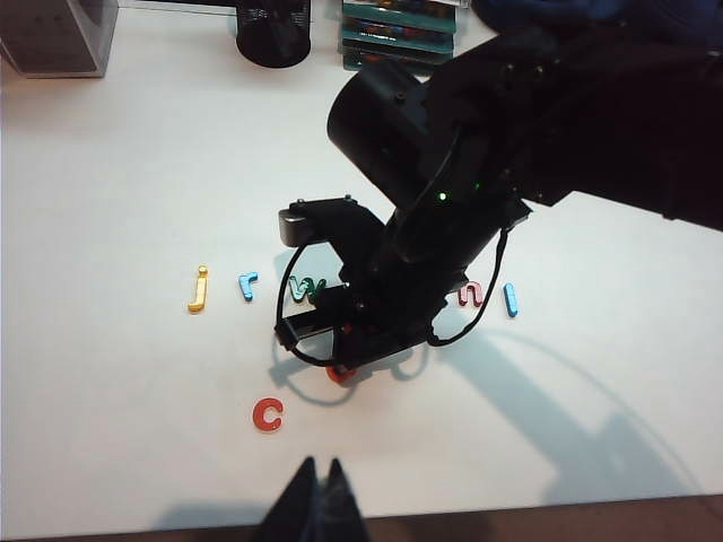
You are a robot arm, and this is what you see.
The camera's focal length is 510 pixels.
The spot at pixel 423,517 sits 368 millimeters from the camera.
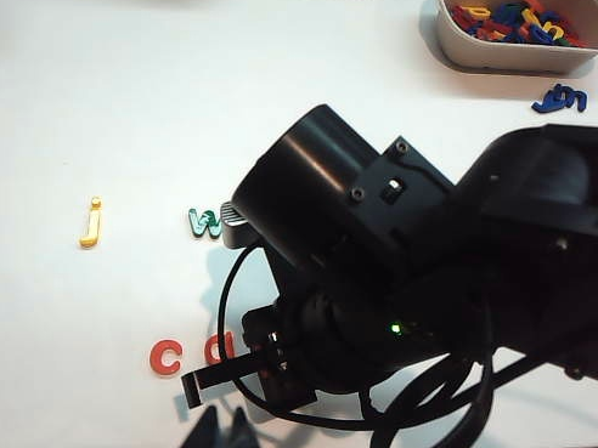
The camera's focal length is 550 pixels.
The spot at pixel 543,7 sits 607 millimeters from the camera.
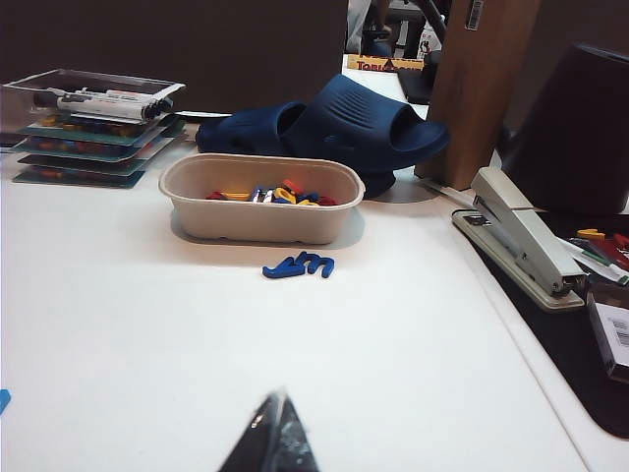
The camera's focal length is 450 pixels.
The spot at pixel 5,199 sits 452 millimeters from the camera.
